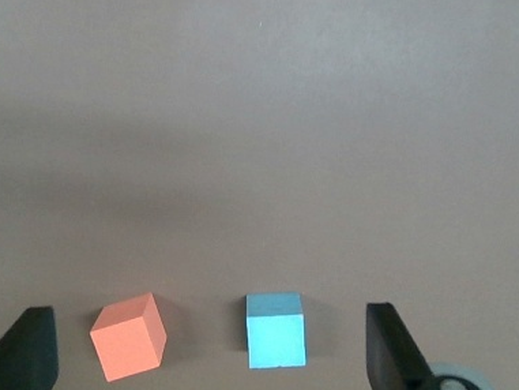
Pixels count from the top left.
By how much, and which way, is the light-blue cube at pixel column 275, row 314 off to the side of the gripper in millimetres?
Right: 45 mm
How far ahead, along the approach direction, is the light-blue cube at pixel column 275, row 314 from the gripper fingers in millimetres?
Around 382 mm
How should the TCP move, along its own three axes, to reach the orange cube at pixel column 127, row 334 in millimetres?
Left: 112 mm, down: 212 mm, forward: 370 mm
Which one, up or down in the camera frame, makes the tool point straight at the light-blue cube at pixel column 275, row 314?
Down
